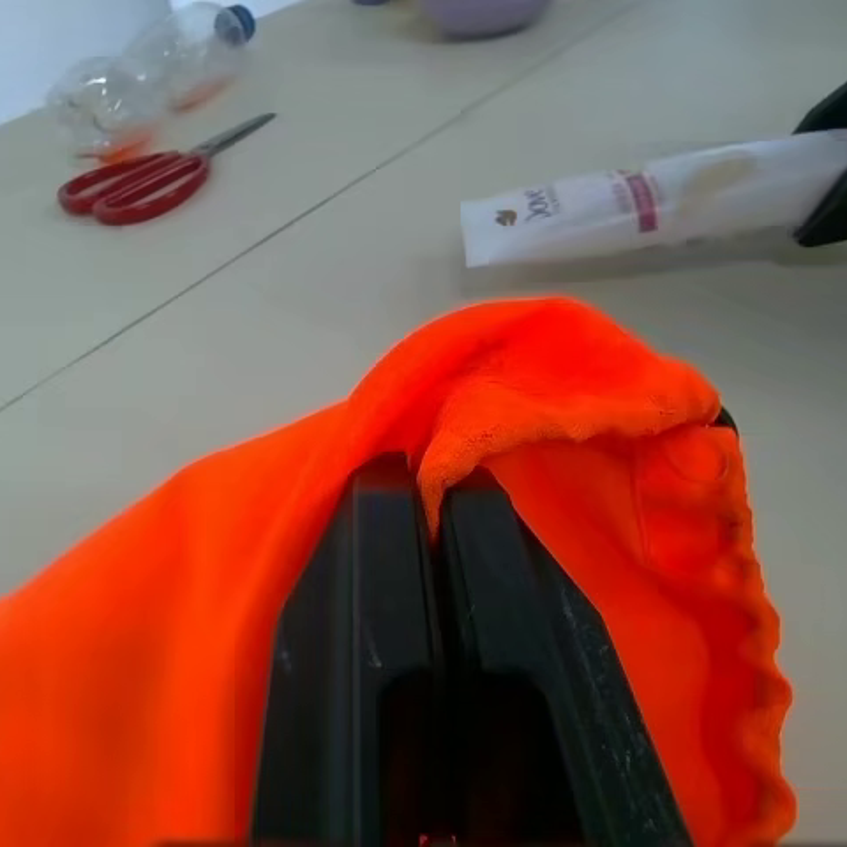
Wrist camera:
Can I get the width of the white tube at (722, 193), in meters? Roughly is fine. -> 0.03 meters.
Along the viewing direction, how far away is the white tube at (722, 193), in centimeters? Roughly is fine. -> 26 centimeters.
